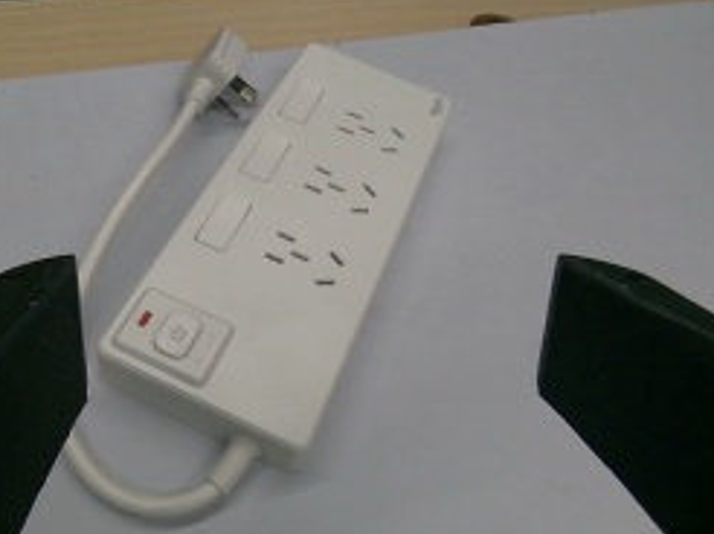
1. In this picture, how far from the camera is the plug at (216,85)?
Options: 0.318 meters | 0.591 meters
0.318 meters
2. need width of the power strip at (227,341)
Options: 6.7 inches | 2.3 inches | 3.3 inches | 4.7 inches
3.3 inches
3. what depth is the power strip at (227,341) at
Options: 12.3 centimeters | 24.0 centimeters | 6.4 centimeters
24.0 centimeters
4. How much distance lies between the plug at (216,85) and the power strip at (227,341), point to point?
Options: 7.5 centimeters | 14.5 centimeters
14.5 centimeters
